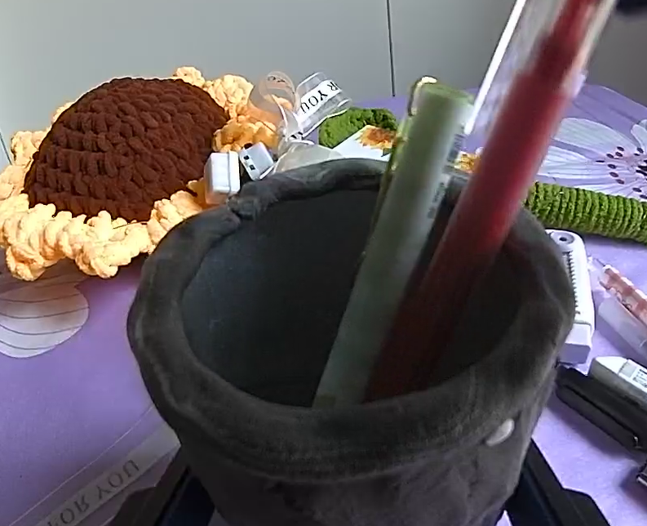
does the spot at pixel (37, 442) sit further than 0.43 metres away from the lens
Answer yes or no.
No.

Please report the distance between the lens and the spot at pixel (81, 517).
0.144 metres.

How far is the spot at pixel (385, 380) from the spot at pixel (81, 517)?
0.130 metres.

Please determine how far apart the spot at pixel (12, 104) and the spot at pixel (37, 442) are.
0.522 metres.

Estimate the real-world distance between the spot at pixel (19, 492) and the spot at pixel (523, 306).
0.190 metres.

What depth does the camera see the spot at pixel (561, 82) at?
0.062 metres.

